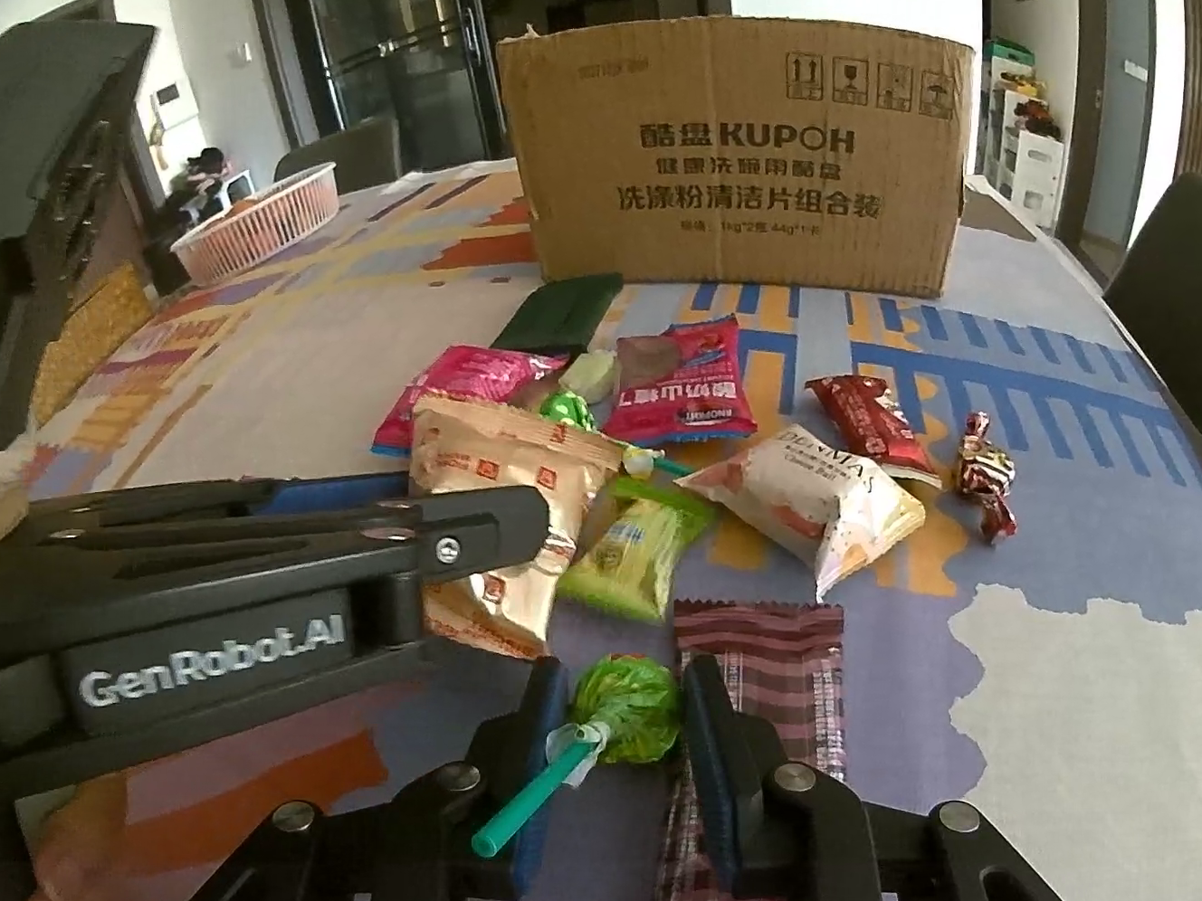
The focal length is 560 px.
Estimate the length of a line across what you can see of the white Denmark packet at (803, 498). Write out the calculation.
True size ≈ 3.3 cm
Edges: (770, 539), (844, 451)
Size in the image = √((844 − 770)² + (539 − 451)²) = 115 px
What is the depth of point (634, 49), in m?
0.186
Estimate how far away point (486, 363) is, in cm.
20.5
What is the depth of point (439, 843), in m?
0.061
